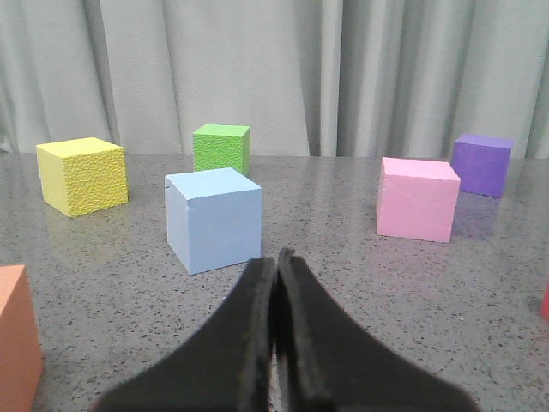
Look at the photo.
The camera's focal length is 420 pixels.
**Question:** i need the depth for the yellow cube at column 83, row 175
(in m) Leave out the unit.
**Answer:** 0.401

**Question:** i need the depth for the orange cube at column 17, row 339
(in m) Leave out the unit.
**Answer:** 0.184

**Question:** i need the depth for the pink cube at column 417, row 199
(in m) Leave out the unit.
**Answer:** 0.369

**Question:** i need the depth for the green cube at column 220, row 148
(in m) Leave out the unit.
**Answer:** 0.500

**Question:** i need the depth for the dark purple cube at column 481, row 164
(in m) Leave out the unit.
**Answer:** 0.495

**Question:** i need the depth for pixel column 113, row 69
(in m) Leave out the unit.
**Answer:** 0.586

